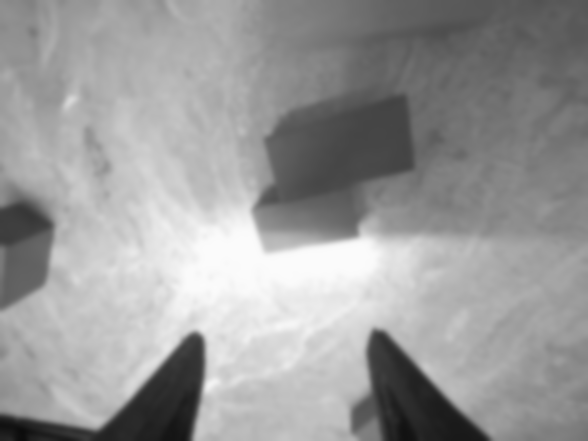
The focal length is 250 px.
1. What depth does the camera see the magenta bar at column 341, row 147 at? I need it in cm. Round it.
11 centimetres.
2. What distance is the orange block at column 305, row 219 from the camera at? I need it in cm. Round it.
12 centimetres.
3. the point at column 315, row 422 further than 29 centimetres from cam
No.
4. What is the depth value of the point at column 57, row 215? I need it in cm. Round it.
16 centimetres.
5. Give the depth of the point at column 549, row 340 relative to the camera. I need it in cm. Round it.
15 centimetres.
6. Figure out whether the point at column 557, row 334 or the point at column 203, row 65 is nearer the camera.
The point at column 203, row 65.
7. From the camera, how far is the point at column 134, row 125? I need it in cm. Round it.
13 centimetres.
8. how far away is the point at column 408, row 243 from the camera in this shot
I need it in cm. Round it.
14 centimetres.
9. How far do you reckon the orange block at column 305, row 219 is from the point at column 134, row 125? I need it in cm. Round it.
11 centimetres.
